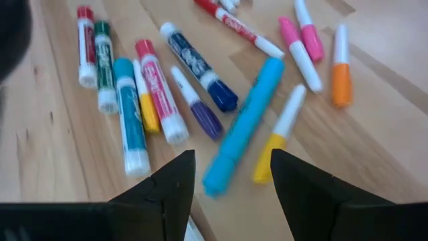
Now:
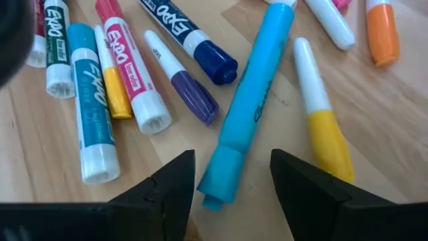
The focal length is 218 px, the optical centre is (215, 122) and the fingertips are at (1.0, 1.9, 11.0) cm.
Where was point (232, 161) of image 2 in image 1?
[229, 166]
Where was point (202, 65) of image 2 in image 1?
[213, 97]
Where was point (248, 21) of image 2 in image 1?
[249, 65]
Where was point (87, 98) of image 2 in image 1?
[129, 116]
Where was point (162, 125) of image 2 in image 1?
[182, 139]
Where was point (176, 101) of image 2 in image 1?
[193, 121]
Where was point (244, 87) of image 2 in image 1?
[243, 116]
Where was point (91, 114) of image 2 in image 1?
[131, 128]
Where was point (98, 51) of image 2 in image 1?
[135, 78]
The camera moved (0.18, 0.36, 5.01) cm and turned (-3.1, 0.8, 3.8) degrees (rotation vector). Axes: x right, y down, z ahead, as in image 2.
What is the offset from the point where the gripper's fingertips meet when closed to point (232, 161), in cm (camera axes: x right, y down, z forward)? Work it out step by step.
Match in image 1: (229, 166)
Lens distortion: small
Corrected for the turn = (229, 166) rotated by (3.1, -0.8, -3.8) degrees = (228, 153)
Disparity in y = 153 - 161 = -8 px, too small to triangulate
Estimated depth ≈ 10.2 cm
Right of the camera = (x - centre x) · depth / focal length = (232 - 215) · 10.2 / 218 = 0.8 cm
Down from the camera = (y - centre y) · depth / focal length = (161 - 122) · 10.2 / 218 = 1.8 cm
From the fingertips = (right, down, depth) - fingertips = (0.8, 1.8, 10.2) - (1.0, 1.9, 11.0) = (-0.2, -0.1, -0.8) cm
Between the fingers? yes
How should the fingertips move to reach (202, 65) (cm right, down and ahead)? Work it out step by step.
Match in image 1: (213, 97)
Lens distortion: small
Corrected for the turn = (213, 97) rotated by (3.1, -0.8, -3.8) degrees = (208, 85)
Disparity in y = 85 - 65 = 20 px
Pixels from centre = 85 - 122 = -37 px
Depth = (focal length · move down - pixels from centre · move ahead) / disparity = (218 · 0.36 - (-37) · 5.01) / 20 = (78.48 - (-185.37)) / 20 = 263.85 / 20 = 13.2 cm
Right of the camera = (x - centre x) · depth / focal length = (202 - 215) · 13.2 / 218 = -0.8 cm
Down from the camera = (y - centre y) · depth / focal length = (65 - 122) · 13.2 / 218 = -3.5 cm
From the fingertips = (right, down, depth) - fingertips = (-0.8, -3.5, 13.2) - (1.0, 1.9, 11.0) = (-1.8, -5.4, 2.2) cm
Between the fingers? no
